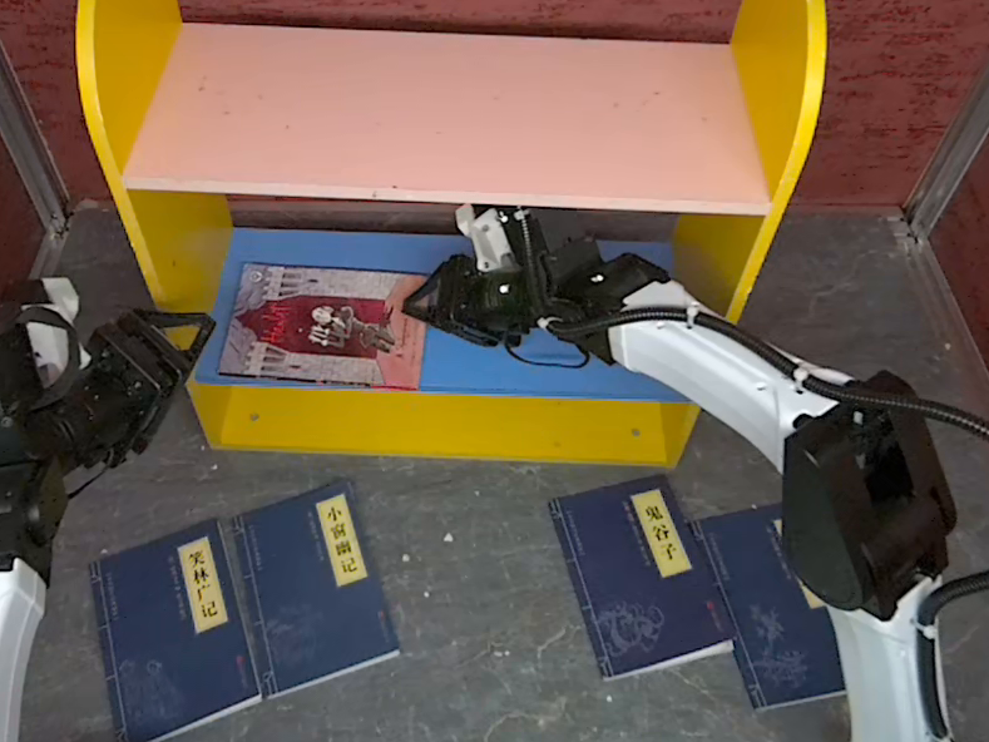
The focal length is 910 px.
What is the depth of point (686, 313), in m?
0.656
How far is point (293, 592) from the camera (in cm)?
89.4
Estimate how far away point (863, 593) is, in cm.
54.6
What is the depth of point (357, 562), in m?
0.909
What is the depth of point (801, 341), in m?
1.128
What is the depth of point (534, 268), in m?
0.744
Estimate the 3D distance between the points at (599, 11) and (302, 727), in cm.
79.7
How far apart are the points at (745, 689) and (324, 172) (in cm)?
61.0
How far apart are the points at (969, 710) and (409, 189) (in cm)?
70.7
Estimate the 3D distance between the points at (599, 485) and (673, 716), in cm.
23.7
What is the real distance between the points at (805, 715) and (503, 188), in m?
0.565
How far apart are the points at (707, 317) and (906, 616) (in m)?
0.228
